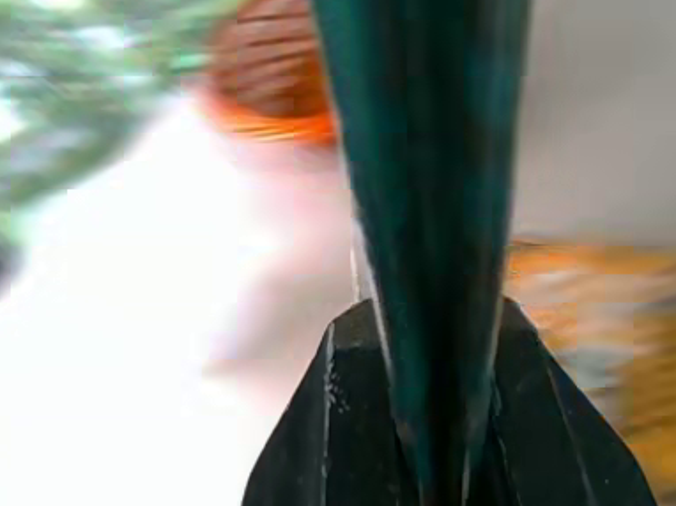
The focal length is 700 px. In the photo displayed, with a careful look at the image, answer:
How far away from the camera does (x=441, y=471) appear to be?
6.8 cm

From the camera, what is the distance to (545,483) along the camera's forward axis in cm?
6.0

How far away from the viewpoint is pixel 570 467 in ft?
0.20

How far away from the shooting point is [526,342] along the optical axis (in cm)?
7.3

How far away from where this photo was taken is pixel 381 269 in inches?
2.44

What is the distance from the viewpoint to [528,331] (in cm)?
7.5

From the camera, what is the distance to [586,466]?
6.2 cm
